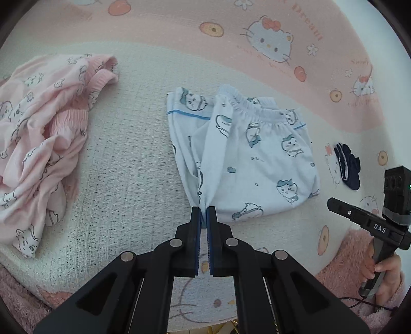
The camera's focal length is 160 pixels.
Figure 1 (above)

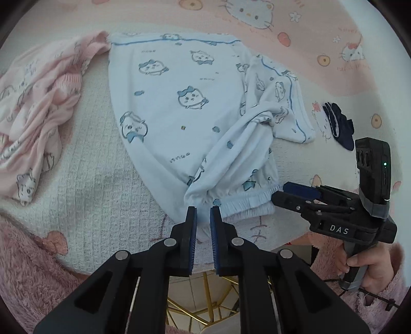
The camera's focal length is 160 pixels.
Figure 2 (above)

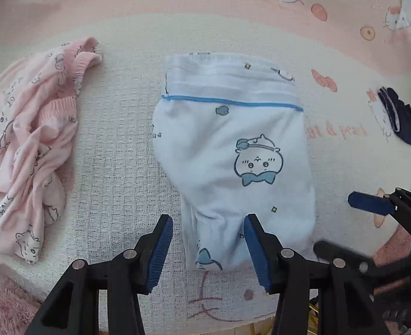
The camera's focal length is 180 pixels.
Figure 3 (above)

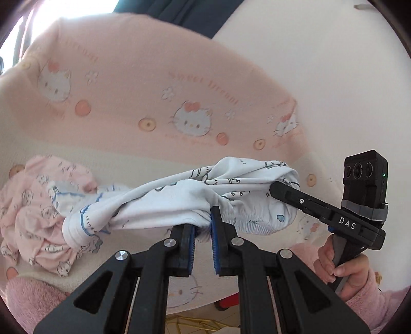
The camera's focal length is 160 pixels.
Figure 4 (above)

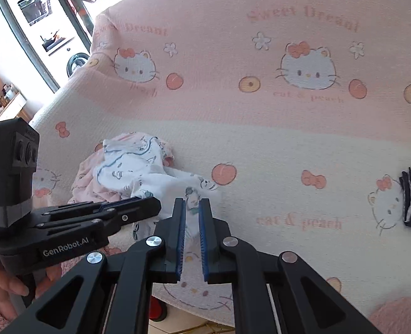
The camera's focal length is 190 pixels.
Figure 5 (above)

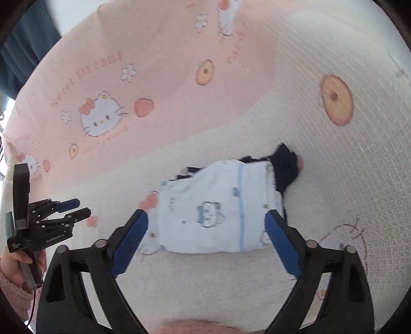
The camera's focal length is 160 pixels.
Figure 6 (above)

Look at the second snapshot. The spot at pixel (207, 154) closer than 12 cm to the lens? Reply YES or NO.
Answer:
NO
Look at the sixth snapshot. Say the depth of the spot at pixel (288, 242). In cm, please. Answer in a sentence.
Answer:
The camera is 6.4 cm from the spot at pixel (288, 242).
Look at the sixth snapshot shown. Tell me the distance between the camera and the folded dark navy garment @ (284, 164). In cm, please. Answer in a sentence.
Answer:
That's 27.4 cm.
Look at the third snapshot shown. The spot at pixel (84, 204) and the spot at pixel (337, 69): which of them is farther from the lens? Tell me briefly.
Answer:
The spot at pixel (337, 69), I'd say.
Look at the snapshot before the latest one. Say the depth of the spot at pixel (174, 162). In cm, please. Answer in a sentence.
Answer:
The spot at pixel (174, 162) sits about 46.6 cm away.
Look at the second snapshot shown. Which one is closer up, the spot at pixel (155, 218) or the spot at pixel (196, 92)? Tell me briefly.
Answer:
Should be the spot at pixel (155, 218).
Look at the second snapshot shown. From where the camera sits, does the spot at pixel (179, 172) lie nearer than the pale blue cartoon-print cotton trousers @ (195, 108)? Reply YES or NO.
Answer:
YES
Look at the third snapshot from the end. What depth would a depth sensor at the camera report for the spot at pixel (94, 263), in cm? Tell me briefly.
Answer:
20.8 cm or so.
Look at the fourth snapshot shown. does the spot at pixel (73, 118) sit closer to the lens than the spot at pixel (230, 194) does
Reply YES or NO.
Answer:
NO
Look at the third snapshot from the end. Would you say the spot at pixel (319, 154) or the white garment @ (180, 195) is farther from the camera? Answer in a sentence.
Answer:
That would be the spot at pixel (319, 154).
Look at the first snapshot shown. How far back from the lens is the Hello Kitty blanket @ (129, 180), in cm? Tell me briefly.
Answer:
About 13.9 cm.
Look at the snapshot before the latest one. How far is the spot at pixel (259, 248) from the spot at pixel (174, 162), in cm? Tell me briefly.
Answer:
approx 28.0 cm
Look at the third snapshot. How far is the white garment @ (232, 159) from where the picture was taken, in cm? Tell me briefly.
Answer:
13.0 cm, roughly.
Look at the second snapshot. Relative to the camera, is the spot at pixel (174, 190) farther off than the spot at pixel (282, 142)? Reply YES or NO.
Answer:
NO
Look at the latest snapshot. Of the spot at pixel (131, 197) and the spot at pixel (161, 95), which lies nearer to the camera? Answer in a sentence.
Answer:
Pretty sure it's the spot at pixel (131, 197).
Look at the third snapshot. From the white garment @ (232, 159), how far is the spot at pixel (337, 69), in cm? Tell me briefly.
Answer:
Looks like 32.6 cm.
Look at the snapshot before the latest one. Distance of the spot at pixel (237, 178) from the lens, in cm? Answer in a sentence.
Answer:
That's 39.9 cm.
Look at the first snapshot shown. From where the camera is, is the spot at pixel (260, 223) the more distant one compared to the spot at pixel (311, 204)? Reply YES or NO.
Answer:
NO
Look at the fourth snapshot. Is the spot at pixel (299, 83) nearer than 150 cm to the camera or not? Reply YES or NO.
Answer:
YES
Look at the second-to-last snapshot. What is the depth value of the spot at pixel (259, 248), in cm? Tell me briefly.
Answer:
30.4 cm from the camera.
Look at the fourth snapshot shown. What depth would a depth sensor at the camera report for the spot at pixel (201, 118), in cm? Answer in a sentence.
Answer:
It's 68.0 cm away.
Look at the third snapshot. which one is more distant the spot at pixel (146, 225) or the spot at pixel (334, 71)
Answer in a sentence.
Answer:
My answer is the spot at pixel (334, 71).
